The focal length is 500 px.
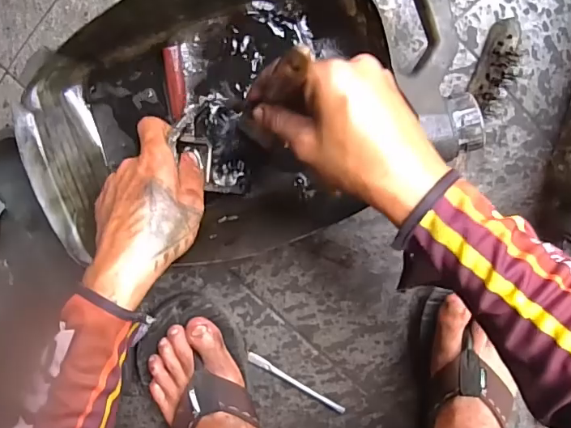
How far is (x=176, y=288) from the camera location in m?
0.463

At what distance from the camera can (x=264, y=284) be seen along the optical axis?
18.06 inches

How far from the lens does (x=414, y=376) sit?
45.2 centimetres

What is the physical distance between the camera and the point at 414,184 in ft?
0.885

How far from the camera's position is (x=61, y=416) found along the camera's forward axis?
0.948 feet

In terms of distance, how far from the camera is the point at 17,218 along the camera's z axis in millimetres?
455

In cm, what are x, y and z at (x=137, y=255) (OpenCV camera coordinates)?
(-9.7, 2.5, 31.7)

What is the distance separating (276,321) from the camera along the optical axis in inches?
18.23

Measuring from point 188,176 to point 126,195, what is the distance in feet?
0.167

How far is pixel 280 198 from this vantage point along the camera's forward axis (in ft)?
1.400

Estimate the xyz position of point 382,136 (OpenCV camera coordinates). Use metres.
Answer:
(0.053, -0.044, 0.273)

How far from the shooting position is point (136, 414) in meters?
0.490

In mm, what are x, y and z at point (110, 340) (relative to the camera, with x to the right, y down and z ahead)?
(-115, 80, 305)

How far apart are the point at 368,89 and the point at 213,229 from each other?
191 millimetres
